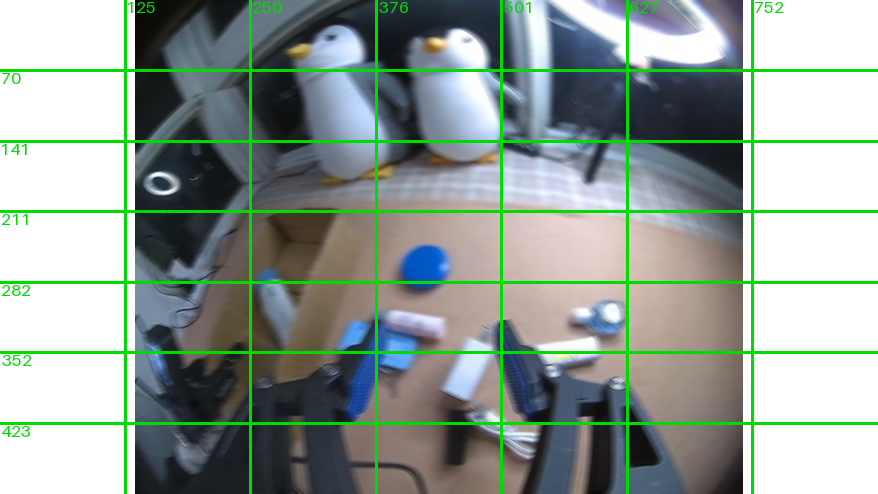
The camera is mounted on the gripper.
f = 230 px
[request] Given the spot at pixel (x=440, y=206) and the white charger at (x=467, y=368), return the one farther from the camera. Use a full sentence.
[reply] Measured from the camera, the farther of the spot at pixel (x=440, y=206) and the white charger at (x=467, y=368) is the spot at pixel (x=440, y=206).
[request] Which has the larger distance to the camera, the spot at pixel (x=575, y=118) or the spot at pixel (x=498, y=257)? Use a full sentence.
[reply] Of the spot at pixel (x=575, y=118) and the spot at pixel (x=498, y=257), the camera is farther from the spot at pixel (x=575, y=118).
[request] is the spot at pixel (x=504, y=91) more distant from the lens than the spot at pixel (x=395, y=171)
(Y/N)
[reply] N
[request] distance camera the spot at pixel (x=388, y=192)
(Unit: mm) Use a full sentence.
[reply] The depth of the spot at pixel (x=388, y=192) is 339 mm.
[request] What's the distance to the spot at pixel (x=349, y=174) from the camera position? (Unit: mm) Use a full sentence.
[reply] The range from the camera to the spot at pixel (x=349, y=174) is 358 mm.
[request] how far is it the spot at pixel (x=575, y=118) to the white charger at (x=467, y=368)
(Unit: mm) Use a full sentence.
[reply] The distance from the spot at pixel (x=575, y=118) to the white charger at (x=467, y=368) is 414 mm.
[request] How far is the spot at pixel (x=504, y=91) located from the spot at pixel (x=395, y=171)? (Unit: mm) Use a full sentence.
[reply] In the real scene, the spot at pixel (x=504, y=91) and the spot at pixel (x=395, y=171) are separated by 216 mm, point to point.
